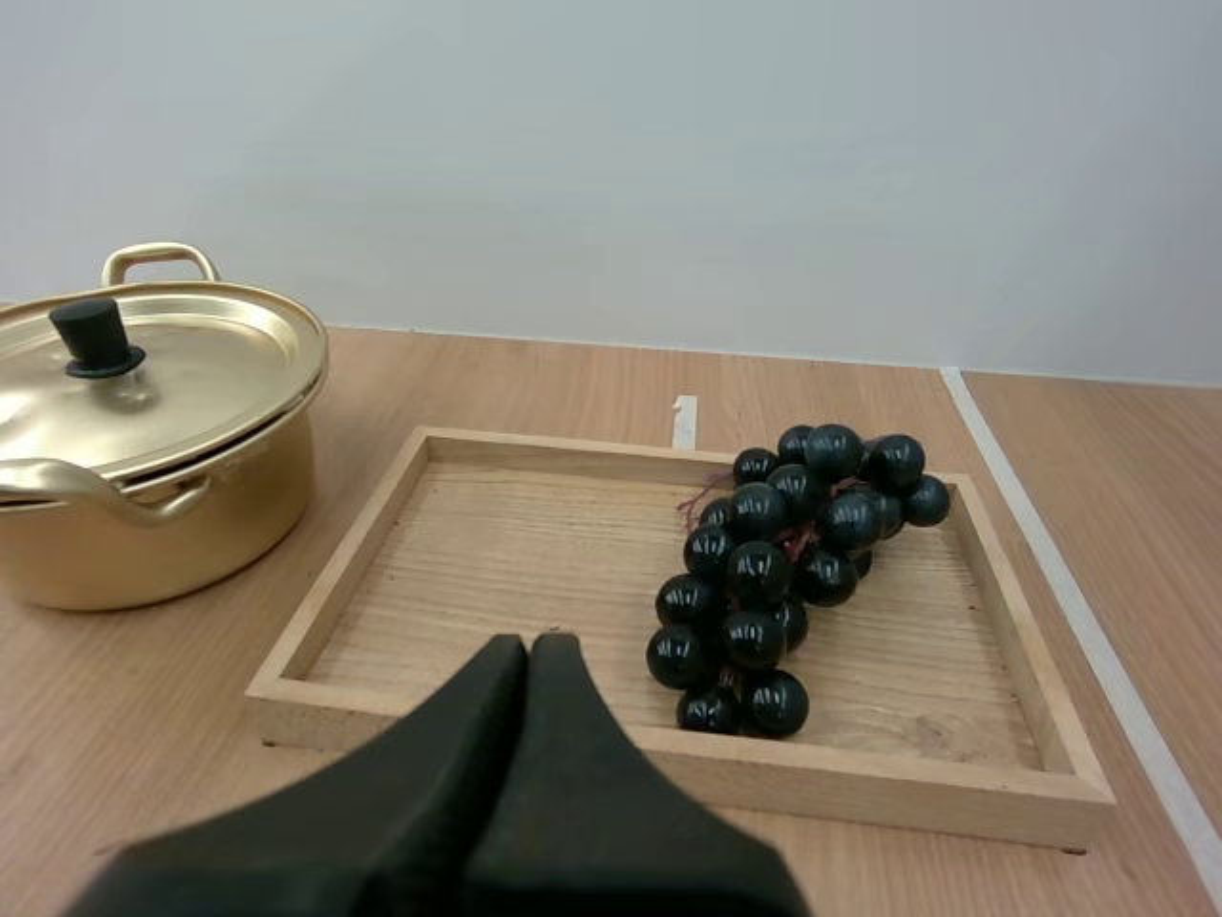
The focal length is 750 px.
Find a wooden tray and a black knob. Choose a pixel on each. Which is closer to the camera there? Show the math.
Wooden tray: at (944, 726), depth ≈ 24.5 cm
Black knob: at (90, 325), depth ≈ 27.8 cm
Comparison: 24.5 < 27.8
Closer: wooden tray
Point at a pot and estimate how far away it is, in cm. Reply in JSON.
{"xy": [159, 447], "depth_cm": 25.9}
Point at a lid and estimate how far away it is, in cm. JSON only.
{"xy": [205, 362], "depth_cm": 30.7}
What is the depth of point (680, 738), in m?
0.222
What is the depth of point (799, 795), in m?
0.222
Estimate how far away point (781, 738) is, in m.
0.229
